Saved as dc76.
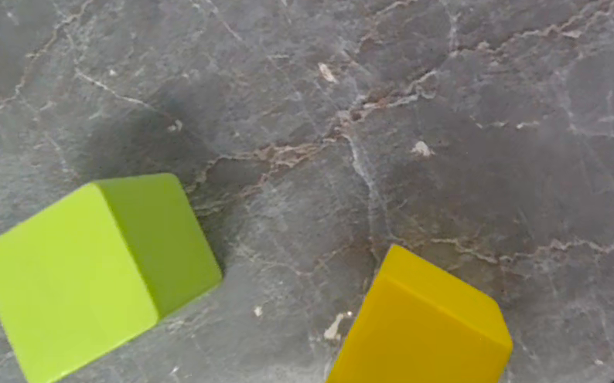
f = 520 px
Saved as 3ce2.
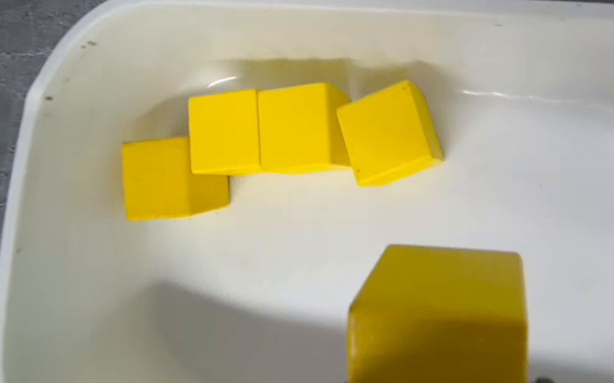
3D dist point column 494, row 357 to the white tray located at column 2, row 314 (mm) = 192
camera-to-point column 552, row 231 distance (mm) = 193
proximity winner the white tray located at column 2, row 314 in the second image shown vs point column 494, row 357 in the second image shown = point column 494, row 357 in the second image shown
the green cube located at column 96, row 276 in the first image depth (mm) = 119
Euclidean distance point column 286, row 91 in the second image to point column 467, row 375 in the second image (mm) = 144
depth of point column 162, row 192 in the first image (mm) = 135
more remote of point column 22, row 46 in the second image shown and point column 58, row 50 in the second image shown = point column 22, row 46 in the second image shown
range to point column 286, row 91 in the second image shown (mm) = 208
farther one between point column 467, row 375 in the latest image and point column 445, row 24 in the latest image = point column 445, row 24 in the latest image
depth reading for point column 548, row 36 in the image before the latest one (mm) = 118
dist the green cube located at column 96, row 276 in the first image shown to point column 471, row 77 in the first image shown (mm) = 92
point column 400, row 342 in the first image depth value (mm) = 101
